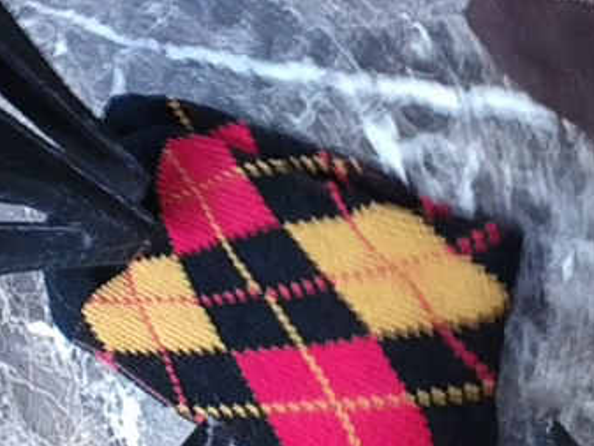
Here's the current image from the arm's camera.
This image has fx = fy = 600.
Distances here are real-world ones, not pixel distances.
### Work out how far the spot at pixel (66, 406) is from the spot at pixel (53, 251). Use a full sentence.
The spot at pixel (66, 406) and the spot at pixel (53, 251) are 86 millimetres apart.

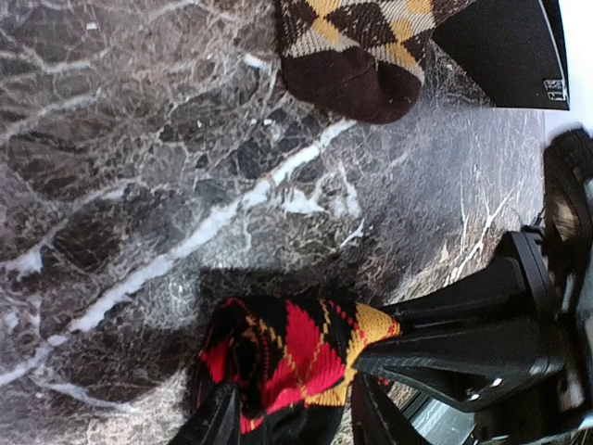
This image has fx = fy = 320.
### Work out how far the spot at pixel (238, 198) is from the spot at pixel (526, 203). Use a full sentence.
The spot at pixel (238, 198) and the spot at pixel (526, 203) are 488 millimetres apart.

